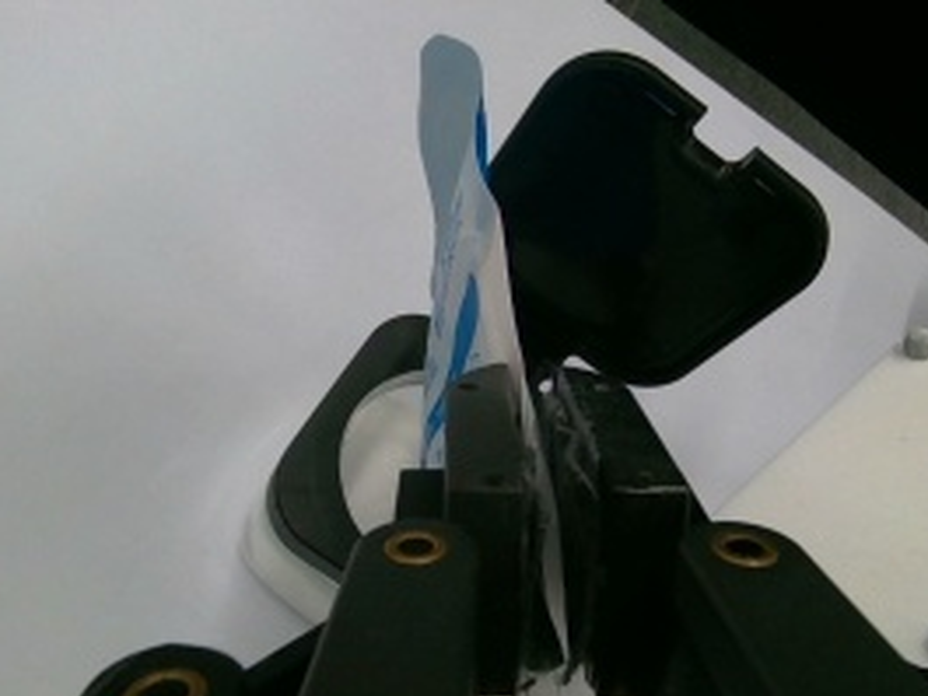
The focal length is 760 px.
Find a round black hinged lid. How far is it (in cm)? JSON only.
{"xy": [660, 211], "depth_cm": 17.3}
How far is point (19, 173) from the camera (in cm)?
26.5
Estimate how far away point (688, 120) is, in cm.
15.8
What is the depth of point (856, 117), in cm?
56.7
